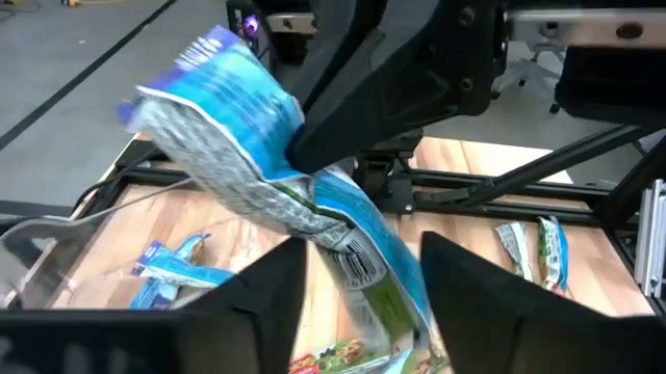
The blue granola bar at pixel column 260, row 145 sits 0.047 metres from the gripper's fingertips.
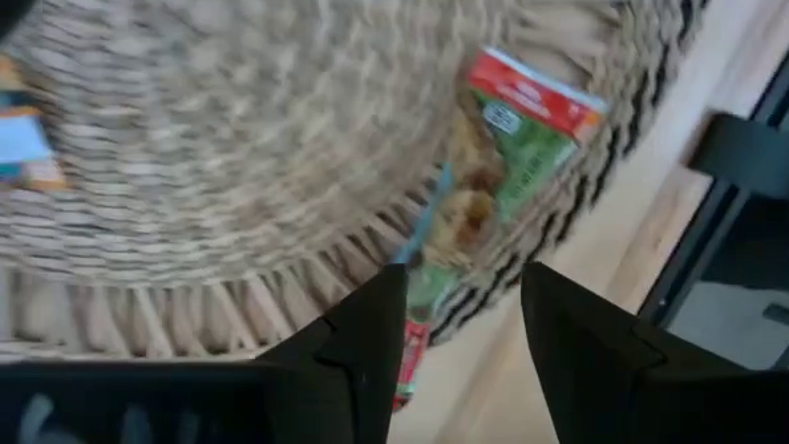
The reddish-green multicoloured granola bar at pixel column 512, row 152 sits 0.061 metres from the gripper's fingertips.
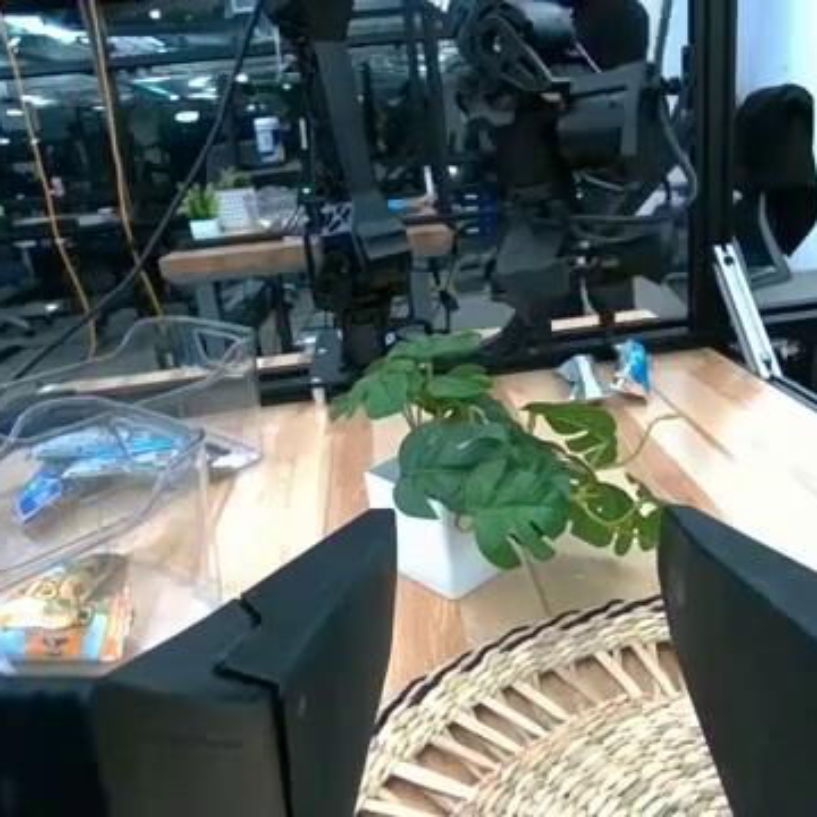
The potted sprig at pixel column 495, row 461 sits 0.229 metres from the gripper's fingertips.
